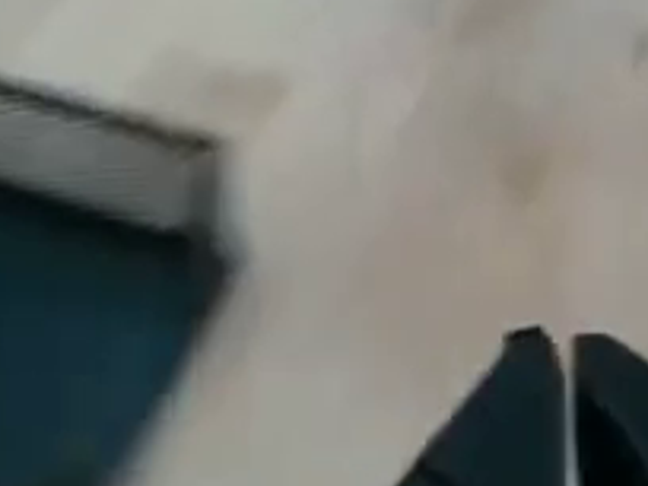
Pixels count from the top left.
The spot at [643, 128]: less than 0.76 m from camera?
yes
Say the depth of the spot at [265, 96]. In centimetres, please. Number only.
35.9
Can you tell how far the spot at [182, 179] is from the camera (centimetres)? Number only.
28.4
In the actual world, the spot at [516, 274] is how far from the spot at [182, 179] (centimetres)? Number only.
10.3
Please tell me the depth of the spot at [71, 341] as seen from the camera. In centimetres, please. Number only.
29.7
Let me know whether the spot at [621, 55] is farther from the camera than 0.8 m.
no
